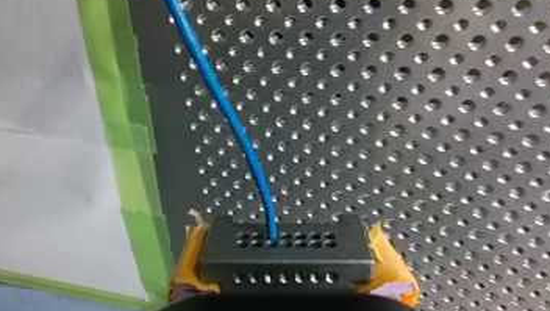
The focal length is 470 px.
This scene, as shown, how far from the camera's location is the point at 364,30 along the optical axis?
290 millimetres

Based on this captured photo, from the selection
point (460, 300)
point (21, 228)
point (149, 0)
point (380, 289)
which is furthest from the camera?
point (21, 228)

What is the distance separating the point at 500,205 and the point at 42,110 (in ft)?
1.215

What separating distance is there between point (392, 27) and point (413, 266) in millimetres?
196

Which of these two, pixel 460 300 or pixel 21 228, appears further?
pixel 21 228

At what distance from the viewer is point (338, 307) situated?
0.085 m

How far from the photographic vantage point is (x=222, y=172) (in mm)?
379

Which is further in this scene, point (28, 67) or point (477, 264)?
point (28, 67)

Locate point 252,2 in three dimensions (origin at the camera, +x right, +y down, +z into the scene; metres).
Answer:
(-0.014, -0.096, 0.300)

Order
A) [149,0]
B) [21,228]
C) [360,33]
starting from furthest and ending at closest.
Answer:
[21,228]
[149,0]
[360,33]

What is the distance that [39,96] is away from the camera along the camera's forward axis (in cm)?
39.8

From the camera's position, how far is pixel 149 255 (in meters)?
0.461

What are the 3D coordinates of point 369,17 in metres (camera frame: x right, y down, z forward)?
(0.056, -0.082, 0.285)

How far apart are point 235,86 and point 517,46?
0.587 feet

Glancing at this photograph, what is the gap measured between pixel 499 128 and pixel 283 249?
0.227m

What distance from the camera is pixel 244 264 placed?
0.389 ft

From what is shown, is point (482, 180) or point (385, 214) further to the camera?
point (385, 214)

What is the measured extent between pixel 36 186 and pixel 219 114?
0.754 ft

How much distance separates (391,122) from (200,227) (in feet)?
0.677

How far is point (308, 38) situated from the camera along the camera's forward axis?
12.05 inches

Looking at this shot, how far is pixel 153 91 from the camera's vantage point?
356mm

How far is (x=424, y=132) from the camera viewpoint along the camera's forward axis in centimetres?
31.5

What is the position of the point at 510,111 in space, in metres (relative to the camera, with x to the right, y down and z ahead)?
(0.144, -0.027, 0.291)
